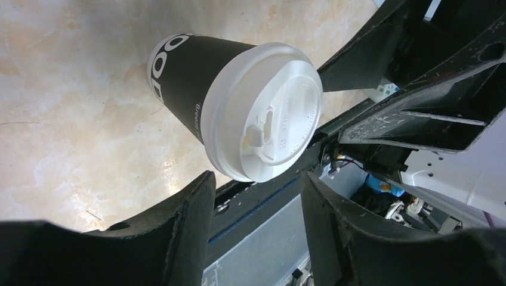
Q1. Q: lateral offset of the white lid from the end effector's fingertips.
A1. Right by 0.003 m

